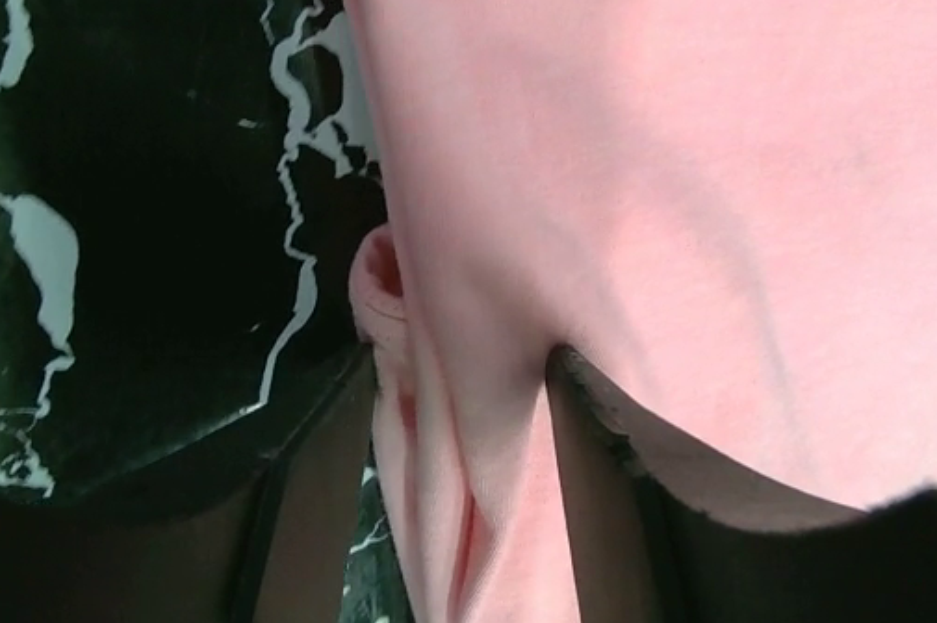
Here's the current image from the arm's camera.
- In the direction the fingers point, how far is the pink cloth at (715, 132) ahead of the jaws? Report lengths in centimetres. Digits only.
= 4.7
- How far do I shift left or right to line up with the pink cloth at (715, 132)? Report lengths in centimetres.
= right by 5.7
